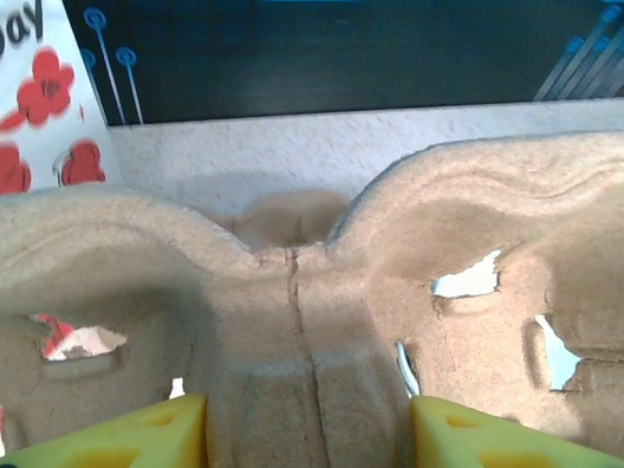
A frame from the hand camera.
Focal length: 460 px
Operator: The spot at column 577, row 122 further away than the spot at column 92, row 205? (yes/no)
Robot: yes
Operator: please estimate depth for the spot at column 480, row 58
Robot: 53.5 centimeters
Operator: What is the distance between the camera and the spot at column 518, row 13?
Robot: 49.5 centimeters
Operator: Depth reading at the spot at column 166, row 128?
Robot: 51.0 centimeters
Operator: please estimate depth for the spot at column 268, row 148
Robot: 51.4 centimeters
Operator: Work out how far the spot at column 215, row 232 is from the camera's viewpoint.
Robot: 8.5 centimeters
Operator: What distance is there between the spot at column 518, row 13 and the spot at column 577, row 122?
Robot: 19.4 centimeters
